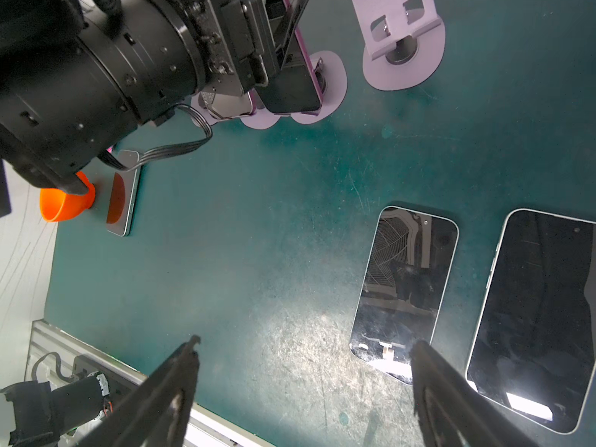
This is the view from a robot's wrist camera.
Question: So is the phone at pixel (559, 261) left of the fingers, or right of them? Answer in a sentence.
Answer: Relative to the gripper, the phone at pixel (559, 261) is on the right.

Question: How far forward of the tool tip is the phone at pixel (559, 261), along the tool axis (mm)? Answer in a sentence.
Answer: The remaining forward travel before the fingers are even with the phone at pixel (559, 261) is 95 mm.

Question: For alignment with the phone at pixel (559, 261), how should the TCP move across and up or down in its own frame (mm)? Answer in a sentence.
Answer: The in-plane displacement from the gripper axis to the phone at pixel (559, 261) amounts to 197 mm right and 34 mm down.

